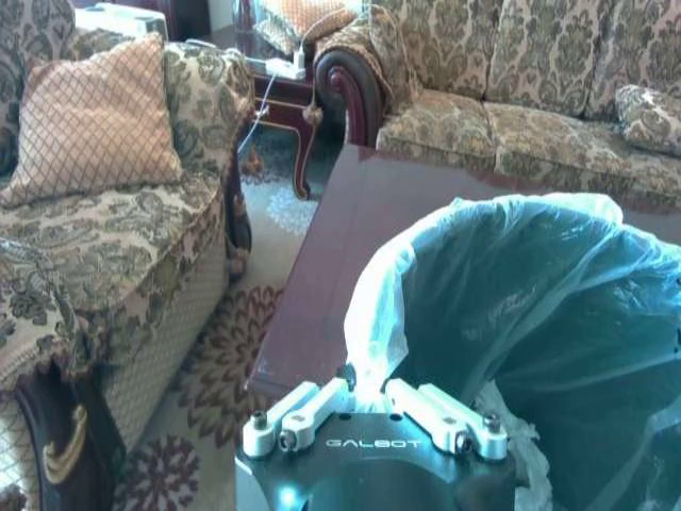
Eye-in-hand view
Report the depth value at pixel <87, 462>.
Options: 0.38 m | 0.79 m
0.79 m

Hey, which is nearer the camera, pixel <209, 40> or the bin at <553, 319>?
Options: pixel <209, 40> | the bin at <553, 319>
the bin at <553, 319>

In this picture, how far from the camera is pixel <561, 262>?
Options: 0.12 m | 0.48 m | 0.24 m | 0.06 m
0.24 m

By how much does the camera's distance to pixel <460, 128> exceed its distance to pixel <212, 275>?
Options: 0.17 m | 0.08 m | 0.04 m | 0.33 m
0.33 m

Measure the straight-line distance from the bin at <553, 319> to pixel <460, 128>.
Options: 0.85 m | 1.49 m | 0.48 m
1.49 m

